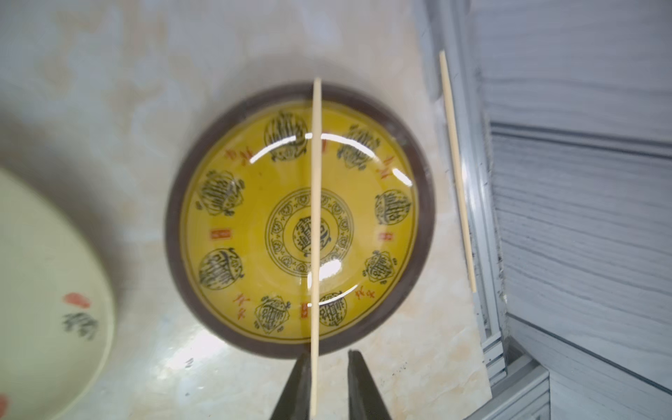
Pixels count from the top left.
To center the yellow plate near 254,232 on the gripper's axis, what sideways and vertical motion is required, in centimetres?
left: 4.5 cm; up: 2.4 cm

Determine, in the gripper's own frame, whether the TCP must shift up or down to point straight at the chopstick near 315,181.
up

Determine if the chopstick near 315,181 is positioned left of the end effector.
yes

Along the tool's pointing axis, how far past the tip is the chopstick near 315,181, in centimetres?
6.3 cm

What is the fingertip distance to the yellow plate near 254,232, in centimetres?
7.4 cm

